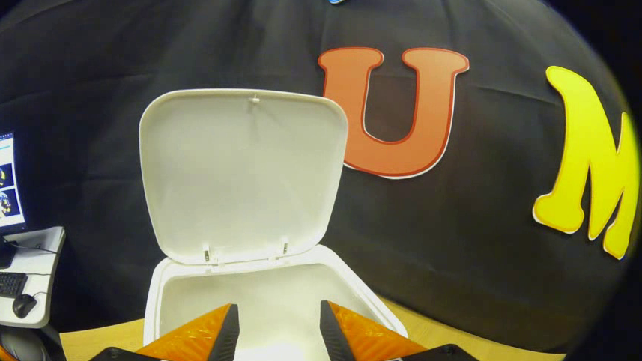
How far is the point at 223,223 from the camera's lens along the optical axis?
0.234 metres

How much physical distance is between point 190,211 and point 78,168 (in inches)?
31.00

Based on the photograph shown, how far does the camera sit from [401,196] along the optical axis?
434 millimetres

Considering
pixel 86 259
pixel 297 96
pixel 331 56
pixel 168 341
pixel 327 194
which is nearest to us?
pixel 168 341

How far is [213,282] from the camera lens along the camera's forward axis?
23.9cm

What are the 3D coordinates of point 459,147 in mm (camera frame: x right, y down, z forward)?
(247, -70, 370)

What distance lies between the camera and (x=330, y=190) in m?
0.275

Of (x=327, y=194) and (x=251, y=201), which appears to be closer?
(x=251, y=201)

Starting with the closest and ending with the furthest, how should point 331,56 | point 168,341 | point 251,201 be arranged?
1. point 168,341
2. point 251,201
3. point 331,56

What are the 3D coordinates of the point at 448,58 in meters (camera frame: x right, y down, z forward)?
(0.239, -0.248, 0.332)

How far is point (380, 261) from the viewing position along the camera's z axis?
0.479 meters

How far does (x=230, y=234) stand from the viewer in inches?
9.55

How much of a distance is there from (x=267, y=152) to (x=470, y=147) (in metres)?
0.345

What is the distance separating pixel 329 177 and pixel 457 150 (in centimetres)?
26.4

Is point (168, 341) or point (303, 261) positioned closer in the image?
point (168, 341)

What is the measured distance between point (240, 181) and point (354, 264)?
405mm

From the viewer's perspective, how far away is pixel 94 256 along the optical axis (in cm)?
56.4

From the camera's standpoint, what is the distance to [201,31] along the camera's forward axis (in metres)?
0.505

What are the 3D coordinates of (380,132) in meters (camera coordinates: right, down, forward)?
(0.116, -0.104, 0.446)

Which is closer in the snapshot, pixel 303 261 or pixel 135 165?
pixel 303 261

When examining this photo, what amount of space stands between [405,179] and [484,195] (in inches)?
6.25

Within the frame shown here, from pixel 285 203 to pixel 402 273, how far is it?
35.4 centimetres

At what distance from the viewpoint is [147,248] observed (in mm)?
732
